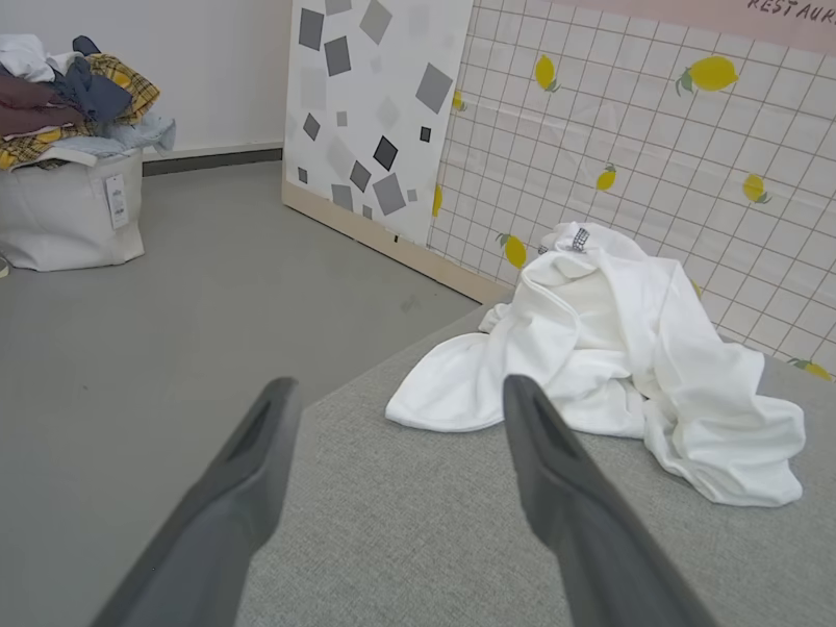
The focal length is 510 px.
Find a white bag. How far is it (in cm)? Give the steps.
Position in the image: (42, 209)
Edge pixels: (52, 168), (67, 268)
Size in pixels = √((67 - 52)² + (268 - 168)²) = 101 px
Physical size ≈ 21.9 cm
Distance from the camera = focal length × physical size / size in pixels = 510 × 21.9 / 101 = 110.6 cm
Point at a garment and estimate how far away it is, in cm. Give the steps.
Position in the image: (23, 107)
Edge pixels: (3, 134), (17, 78)
Size in pixels = √((17 - 3)² + (134 - 78)²) = 58 px
Physical size ≈ 10.4 cm
Distance from the camera = focal length × physical size / size in pixels = 510 × 10.4 / 58 = 91.4 cm
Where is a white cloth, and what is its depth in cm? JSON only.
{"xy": [14, 48], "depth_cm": 93.4}
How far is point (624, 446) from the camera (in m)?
0.313
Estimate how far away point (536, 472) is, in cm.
8.3
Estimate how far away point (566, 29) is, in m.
0.887
